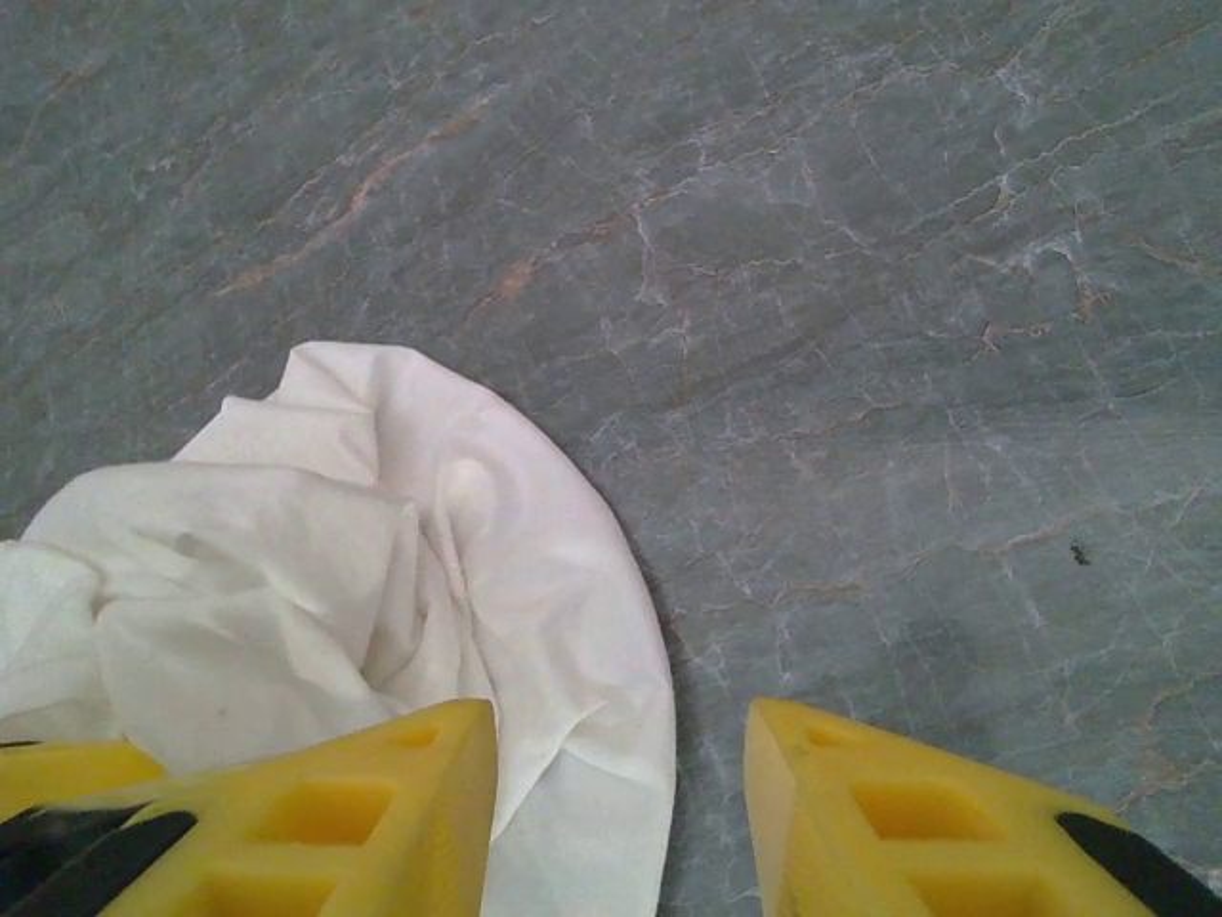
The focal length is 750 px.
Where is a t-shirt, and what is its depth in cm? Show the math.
Location: (344, 553)
Edge pixels: (60, 491), (675, 715)
Apparent span = √((675 - 60)² + (715 - 491)²) = 655 px
Actual span ≈ 22.6 cm
Depth = focal length × actual span / apparent span = 750 × 22.6 / 655 = 25.9 cm
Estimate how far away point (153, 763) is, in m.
0.23
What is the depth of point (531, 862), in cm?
25.4
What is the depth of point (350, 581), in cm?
26.2
